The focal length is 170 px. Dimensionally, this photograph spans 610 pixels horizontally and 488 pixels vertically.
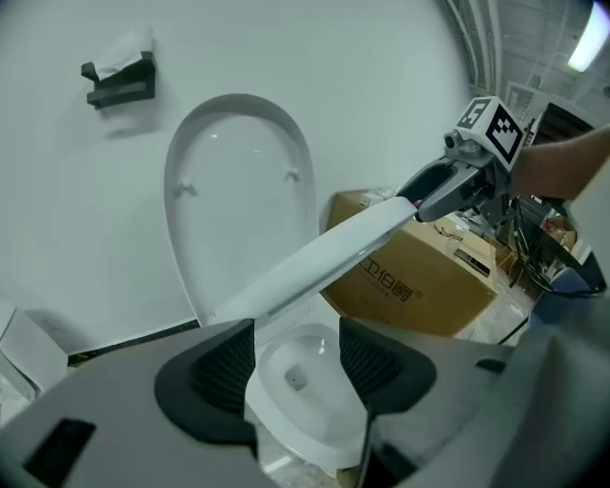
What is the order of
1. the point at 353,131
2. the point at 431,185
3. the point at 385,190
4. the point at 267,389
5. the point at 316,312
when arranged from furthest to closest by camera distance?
the point at 385,190
the point at 353,131
the point at 316,312
the point at 267,389
the point at 431,185

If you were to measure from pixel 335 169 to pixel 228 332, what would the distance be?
2.680ft

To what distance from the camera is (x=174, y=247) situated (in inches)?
10.66

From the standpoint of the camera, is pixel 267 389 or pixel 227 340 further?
pixel 267 389

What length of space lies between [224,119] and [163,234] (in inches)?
17.11

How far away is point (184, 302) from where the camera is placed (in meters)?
0.660

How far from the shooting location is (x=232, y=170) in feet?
1.052

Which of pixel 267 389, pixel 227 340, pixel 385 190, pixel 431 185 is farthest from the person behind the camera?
pixel 385 190

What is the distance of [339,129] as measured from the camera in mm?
639

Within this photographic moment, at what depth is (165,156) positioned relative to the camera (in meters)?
0.202

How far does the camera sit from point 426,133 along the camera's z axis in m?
1.082

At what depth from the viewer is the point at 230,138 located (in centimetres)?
29.0

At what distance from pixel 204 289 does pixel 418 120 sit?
5.249 feet

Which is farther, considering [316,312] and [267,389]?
[316,312]

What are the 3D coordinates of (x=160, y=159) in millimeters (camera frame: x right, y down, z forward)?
(-408, -240, 346)

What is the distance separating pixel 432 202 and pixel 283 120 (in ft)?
1.155

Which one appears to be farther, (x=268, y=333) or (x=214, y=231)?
(x=268, y=333)

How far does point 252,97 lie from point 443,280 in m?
0.787

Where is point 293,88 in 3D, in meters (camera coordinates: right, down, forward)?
(-0.034, -0.529, 0.442)

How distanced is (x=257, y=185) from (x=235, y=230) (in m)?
0.120

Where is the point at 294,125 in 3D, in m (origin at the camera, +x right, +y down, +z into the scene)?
(-0.023, -0.282, 0.343)

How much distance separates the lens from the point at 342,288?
976 mm

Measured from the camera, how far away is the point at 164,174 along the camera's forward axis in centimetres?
21.1
